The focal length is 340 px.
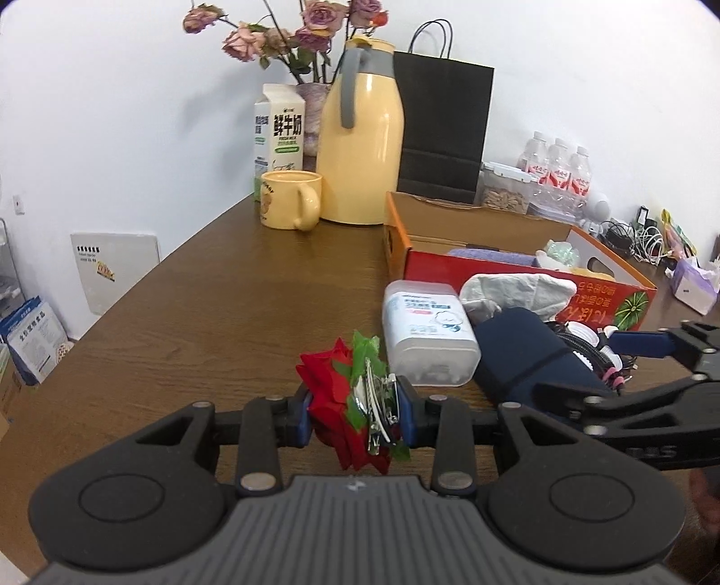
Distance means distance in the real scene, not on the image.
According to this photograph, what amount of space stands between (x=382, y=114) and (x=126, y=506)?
0.528 metres

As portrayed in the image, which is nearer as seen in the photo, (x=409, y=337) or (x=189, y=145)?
(x=409, y=337)

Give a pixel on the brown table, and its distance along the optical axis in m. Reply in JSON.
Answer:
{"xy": [224, 315], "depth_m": 0.292}

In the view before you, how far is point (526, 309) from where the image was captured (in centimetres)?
26.3

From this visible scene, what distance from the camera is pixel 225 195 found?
776 mm

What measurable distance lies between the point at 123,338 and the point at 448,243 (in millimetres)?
446

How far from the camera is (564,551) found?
0.115 ft

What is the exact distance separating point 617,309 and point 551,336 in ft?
0.525

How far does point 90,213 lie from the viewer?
2.644 feet

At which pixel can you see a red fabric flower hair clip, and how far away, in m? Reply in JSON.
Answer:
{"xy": [334, 374], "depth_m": 0.126}

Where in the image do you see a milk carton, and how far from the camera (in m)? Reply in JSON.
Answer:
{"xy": [280, 130], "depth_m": 0.529}

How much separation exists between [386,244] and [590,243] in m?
0.326

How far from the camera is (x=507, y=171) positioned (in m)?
0.574

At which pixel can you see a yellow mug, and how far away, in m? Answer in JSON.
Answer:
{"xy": [290, 198], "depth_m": 0.462}

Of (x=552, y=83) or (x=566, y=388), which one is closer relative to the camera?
(x=566, y=388)

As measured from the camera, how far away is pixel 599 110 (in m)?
0.579

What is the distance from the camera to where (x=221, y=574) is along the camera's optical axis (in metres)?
0.034

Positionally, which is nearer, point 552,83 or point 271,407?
point 271,407

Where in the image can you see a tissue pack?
[693, 288]

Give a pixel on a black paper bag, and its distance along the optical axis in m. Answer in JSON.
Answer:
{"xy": [443, 130], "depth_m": 0.573}

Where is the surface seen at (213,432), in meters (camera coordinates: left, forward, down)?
(0.042, 0.085, 0.038)

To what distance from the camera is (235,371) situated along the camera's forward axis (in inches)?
9.17

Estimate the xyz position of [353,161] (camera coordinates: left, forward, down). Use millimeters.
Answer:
(7, 482, -213)
